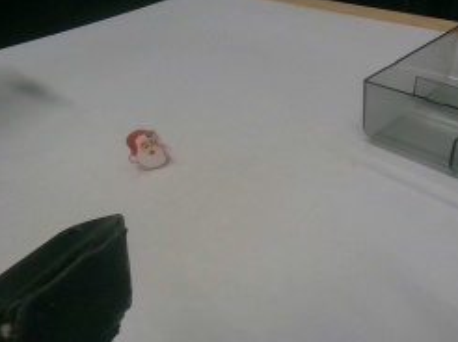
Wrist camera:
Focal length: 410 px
Operator: Tell me if the Santa charm at (149, 155) would slide into a 50 mm opening without touching the sides.
1. Yes
2. No
Robot: 1.
Operator: Find the depth of the Santa charm at (149, 155).
1. 155 mm
2. 260 mm
3. 92 mm
4. 436 mm
Robot: 2.
